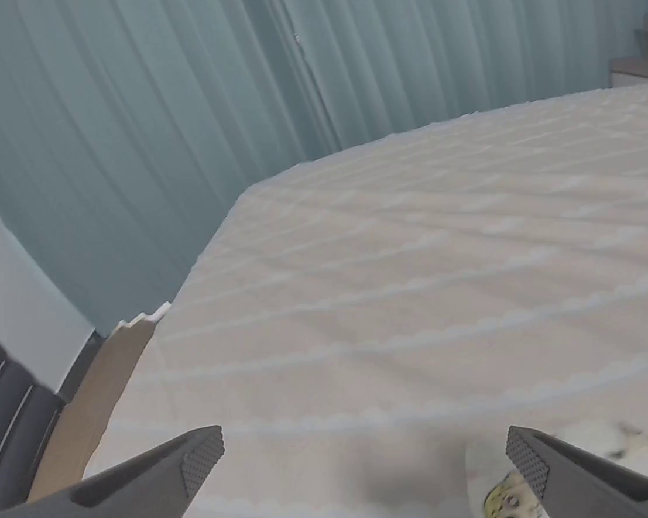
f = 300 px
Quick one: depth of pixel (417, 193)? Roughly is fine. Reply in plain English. Depth: 0.49 m.
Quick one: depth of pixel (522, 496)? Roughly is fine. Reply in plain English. Depth: 0.13 m.
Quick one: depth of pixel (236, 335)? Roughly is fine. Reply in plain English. Depth: 0.38 m.
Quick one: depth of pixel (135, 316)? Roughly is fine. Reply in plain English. Depth: 1.52 m.
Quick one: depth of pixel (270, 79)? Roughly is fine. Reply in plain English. Depth: 0.95 m.
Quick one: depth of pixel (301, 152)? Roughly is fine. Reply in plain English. Depth: 1.08 m.
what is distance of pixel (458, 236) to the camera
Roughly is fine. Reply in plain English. Roughly 0.36 m from the viewpoint.
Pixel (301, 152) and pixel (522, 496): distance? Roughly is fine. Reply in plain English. Approximately 1.11 m.
